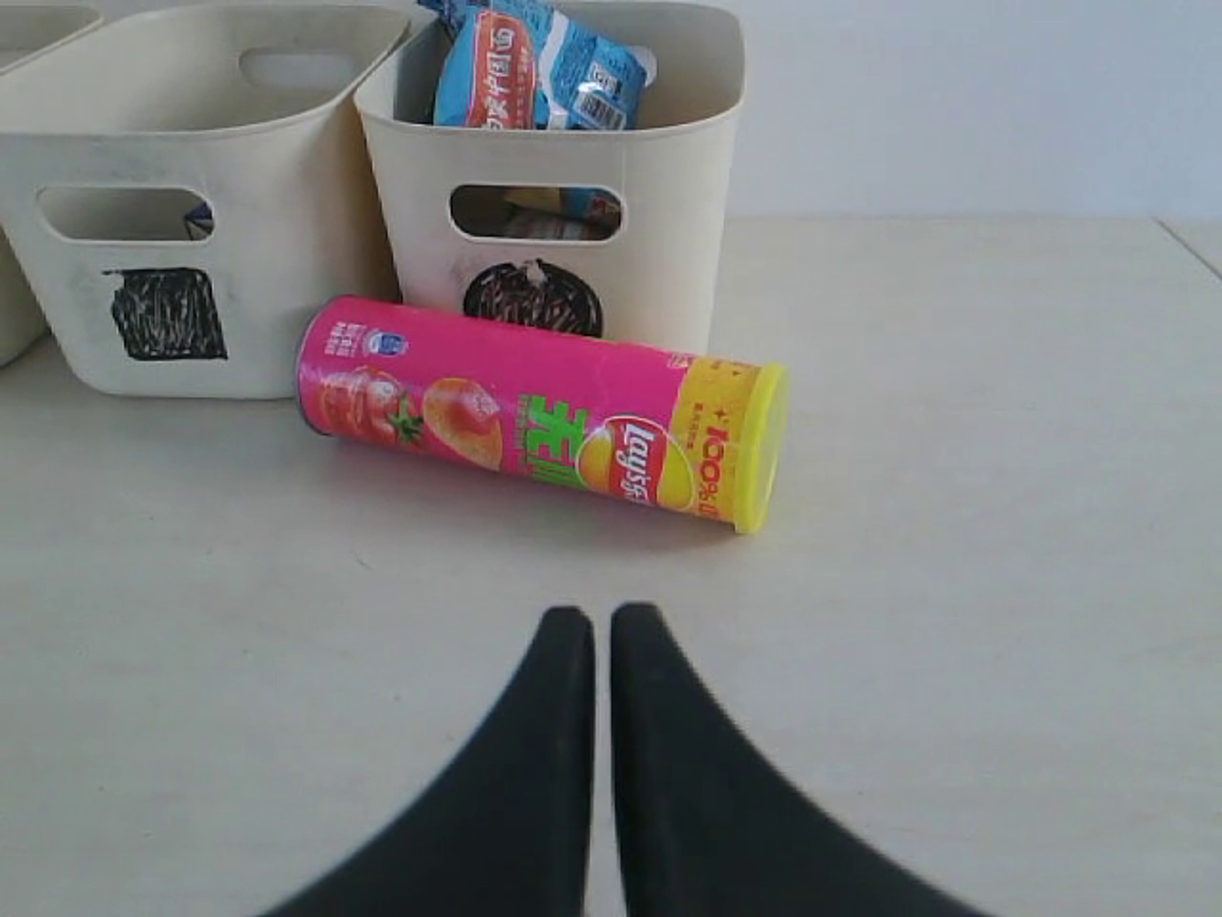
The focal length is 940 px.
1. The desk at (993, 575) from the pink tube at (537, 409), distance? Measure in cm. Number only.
19.5
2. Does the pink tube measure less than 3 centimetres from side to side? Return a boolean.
False
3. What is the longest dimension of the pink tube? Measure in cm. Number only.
21.4
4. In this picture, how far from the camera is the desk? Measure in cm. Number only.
37.8
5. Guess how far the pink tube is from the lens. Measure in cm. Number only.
38.5
